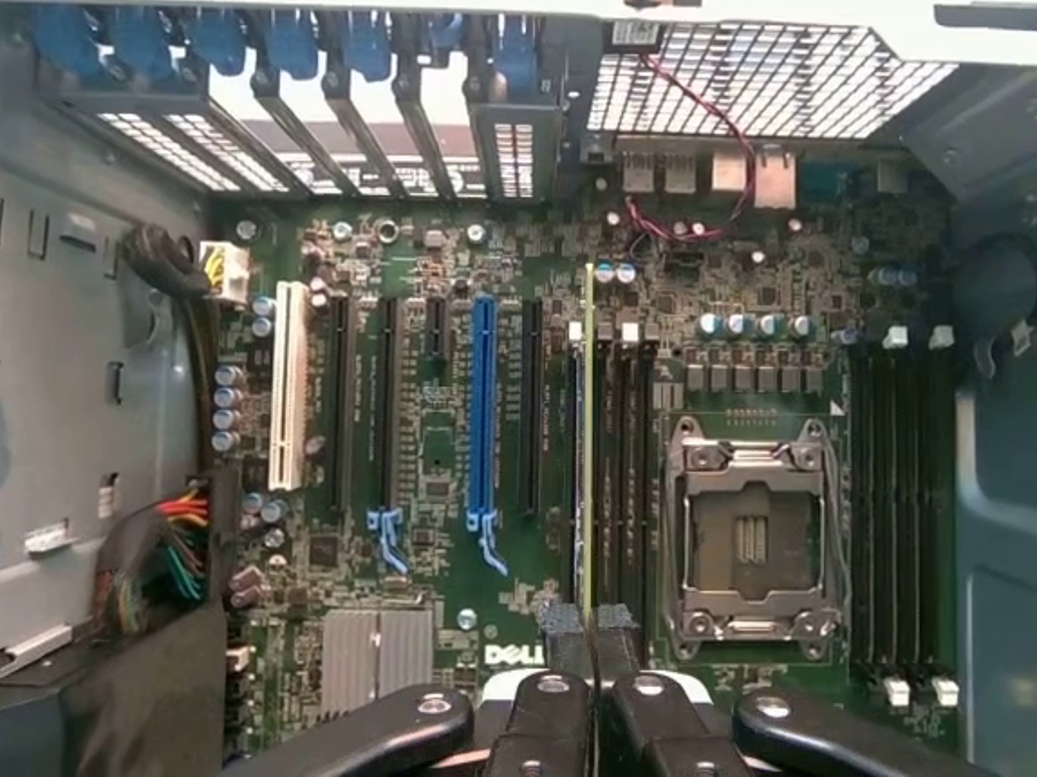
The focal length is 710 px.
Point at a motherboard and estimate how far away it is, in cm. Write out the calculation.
Position in the image: (495, 414)
Opposite edges: (237, 467), (951, 453)
Apparent span = sqrt((951 - 237)^2 + (467 - 453)^2) = 714 px
True span: about 31.0 cm
Distance = focal length * true span / apparent span = 710 * 31.0 / 714 = 30.8 cm
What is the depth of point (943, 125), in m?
0.248
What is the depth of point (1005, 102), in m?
0.218
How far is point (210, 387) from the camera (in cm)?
30.2
